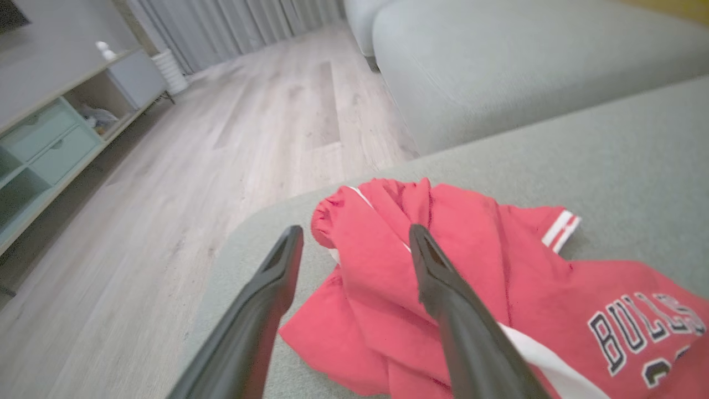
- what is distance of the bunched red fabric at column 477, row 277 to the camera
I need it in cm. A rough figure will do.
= 16
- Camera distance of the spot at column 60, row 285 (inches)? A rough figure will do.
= 40
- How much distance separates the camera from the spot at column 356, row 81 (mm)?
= 1583
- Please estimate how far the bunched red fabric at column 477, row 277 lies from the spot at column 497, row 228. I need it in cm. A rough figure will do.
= 4
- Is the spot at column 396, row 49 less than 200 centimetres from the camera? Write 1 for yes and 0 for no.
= 1
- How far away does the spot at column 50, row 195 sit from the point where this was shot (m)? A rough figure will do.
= 1.25
